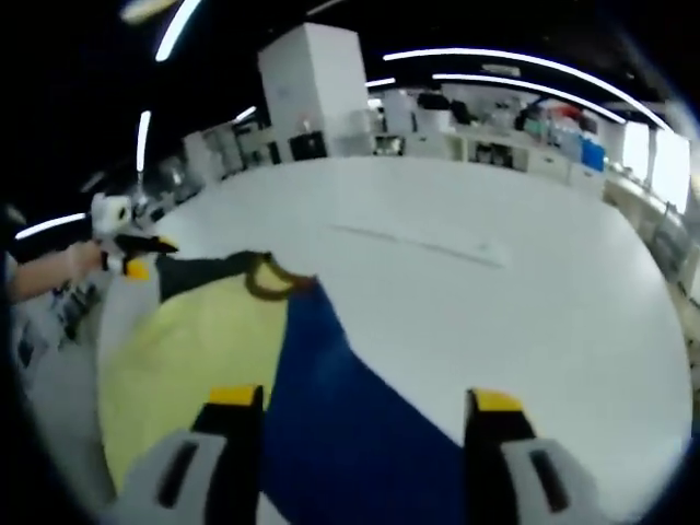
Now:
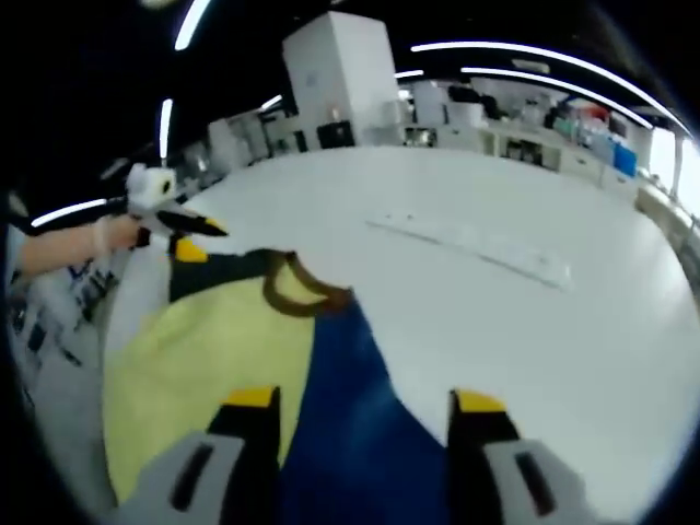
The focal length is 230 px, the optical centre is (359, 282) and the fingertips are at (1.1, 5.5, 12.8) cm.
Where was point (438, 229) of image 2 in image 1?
[405, 229]
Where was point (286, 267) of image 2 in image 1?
[263, 264]
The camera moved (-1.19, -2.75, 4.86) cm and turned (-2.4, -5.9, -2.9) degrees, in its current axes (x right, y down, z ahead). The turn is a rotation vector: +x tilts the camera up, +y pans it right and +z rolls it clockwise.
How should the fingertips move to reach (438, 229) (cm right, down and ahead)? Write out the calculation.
Same point in image 1: (405, 229)
Lens distortion: too large to triangulate
Depth by eye ≈ 30.6 cm
Right of the camera ≈ 11.0 cm
Down from the camera ≈ -7.5 cm
Offset = (right, down, depth) - fingertips = (11.0, -7.5, 30.6) - (1.1, 5.5, 12.8) = (9.9, -13.0, 17.8) cm
Between the fingers? no
